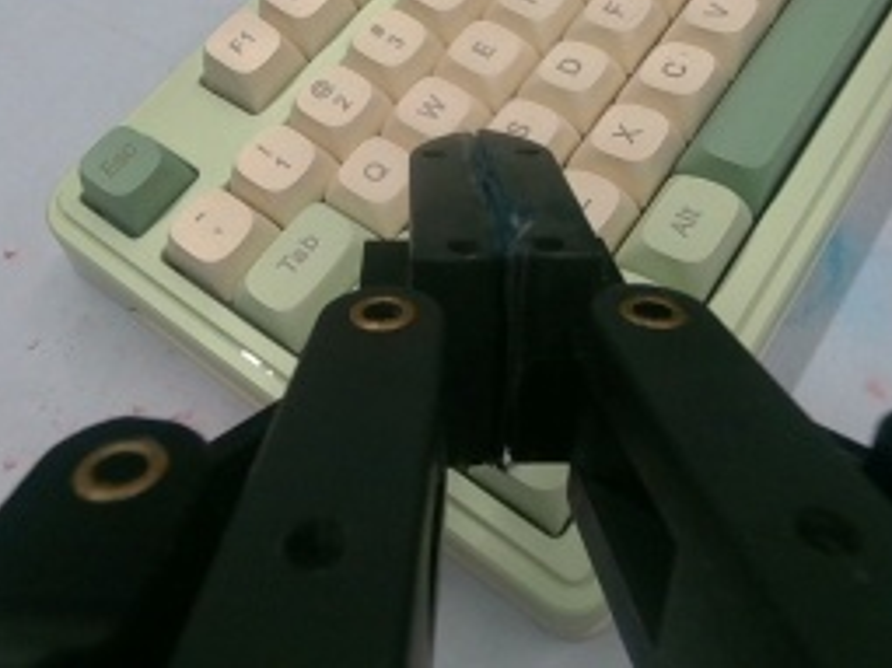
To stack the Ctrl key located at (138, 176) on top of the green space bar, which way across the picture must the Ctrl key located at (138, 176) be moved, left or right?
right
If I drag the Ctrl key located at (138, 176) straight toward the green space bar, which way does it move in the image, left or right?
right
